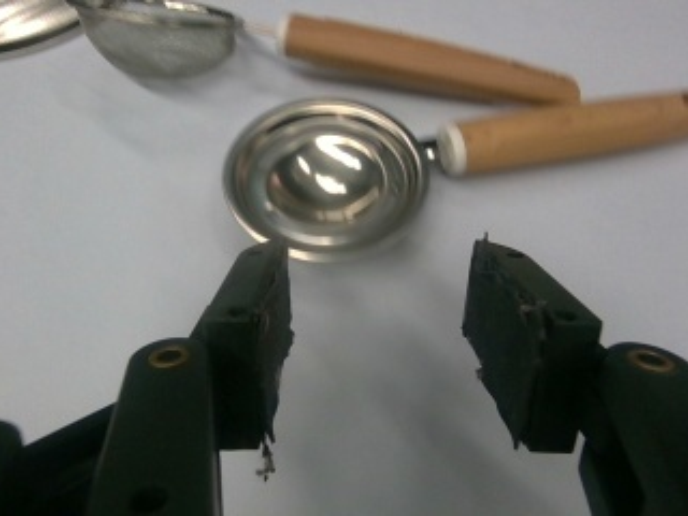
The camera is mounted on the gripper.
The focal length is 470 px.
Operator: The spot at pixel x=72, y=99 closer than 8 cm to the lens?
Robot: no
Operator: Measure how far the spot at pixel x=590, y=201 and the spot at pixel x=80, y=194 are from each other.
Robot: I'd say 19.7 cm.
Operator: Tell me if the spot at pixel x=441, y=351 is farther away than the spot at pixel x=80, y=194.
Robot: no
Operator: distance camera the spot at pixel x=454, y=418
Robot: Looks like 14.3 cm.
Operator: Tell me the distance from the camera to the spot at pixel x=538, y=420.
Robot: Looks like 7.5 cm.
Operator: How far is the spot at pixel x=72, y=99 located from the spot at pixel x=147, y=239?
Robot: Close to 8.6 cm.
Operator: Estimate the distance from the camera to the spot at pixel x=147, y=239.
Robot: Looks like 17.2 cm.
